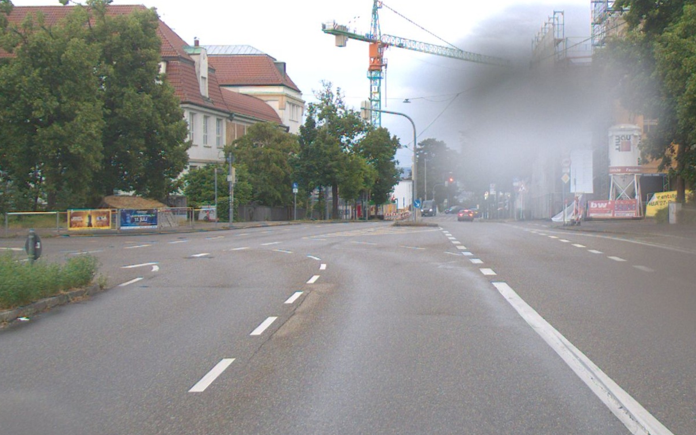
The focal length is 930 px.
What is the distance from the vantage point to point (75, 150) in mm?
46157

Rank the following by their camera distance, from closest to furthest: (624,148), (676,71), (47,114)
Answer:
1. (676,71)
2. (47,114)
3. (624,148)

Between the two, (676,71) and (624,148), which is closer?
(676,71)

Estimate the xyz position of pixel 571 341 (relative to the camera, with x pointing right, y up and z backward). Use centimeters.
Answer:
(235, -124, -963)

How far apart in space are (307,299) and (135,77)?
4442cm

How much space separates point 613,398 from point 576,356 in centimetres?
168

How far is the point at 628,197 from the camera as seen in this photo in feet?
215

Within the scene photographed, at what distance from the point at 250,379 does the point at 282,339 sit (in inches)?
81.3

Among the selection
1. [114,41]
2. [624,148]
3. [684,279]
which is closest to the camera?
[684,279]

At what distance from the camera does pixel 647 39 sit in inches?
1655

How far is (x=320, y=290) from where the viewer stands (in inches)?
596

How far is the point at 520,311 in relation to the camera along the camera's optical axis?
12.2 metres

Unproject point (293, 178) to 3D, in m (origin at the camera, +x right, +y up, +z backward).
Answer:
(-4.27, 2.94, -74.35)

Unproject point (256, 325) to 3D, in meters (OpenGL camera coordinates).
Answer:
(-1.07, -1.22, -11.21)

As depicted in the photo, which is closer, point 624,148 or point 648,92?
point 648,92

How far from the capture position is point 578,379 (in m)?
7.97

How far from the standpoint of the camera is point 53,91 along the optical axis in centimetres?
4753

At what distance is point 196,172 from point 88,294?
51350 millimetres

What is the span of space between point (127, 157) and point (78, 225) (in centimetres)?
1424

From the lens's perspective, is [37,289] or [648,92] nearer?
[37,289]

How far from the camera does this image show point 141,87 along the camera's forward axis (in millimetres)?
58359

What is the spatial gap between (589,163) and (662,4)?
1057 inches

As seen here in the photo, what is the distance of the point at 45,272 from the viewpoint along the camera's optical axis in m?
13.4
